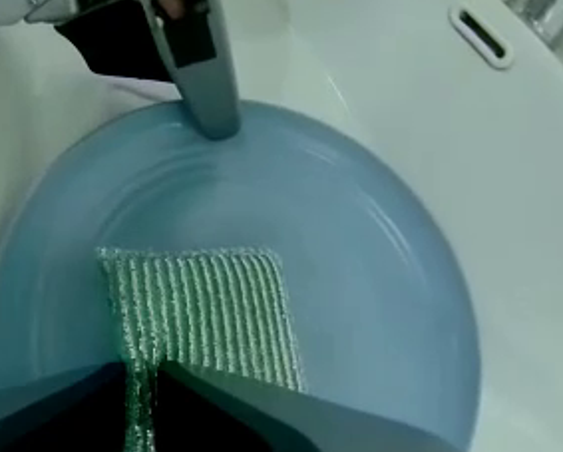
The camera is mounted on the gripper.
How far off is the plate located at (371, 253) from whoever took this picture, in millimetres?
194 mm
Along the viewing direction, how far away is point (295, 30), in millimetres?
284 mm
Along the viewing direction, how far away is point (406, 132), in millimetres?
228 mm
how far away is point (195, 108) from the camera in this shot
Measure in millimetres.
141 mm
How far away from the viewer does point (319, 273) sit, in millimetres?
180 mm
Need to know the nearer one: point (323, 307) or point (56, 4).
point (56, 4)
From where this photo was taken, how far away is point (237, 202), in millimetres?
169 mm
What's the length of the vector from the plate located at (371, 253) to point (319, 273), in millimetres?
37 mm
